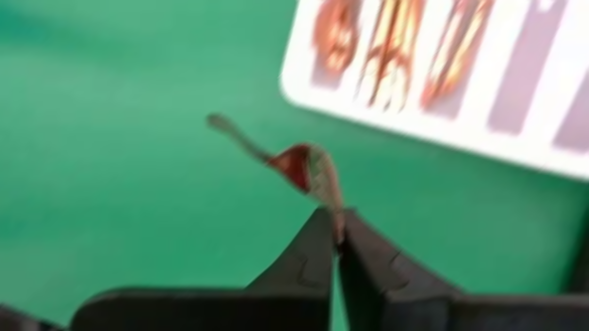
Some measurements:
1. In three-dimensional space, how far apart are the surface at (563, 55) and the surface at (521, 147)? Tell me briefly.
Roughly 3.4 inches.
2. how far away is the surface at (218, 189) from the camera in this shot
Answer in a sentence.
That's 14.3 inches.
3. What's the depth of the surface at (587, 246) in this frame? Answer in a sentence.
The camera is 11.0 inches from the surface at (587, 246).
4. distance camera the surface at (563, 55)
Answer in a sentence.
It's about 10.8 inches away.
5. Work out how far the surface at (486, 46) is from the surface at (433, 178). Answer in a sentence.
That's roughly 5.1 inches.
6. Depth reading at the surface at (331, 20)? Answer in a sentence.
It's about 12.0 inches away.
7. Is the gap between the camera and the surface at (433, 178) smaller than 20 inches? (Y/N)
Y
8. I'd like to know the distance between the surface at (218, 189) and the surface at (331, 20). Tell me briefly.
Estimated: 8.3 inches.
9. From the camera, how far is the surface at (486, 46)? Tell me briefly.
Somewhere near 11.3 inches.
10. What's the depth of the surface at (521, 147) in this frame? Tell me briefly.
About 11.2 inches from the camera.
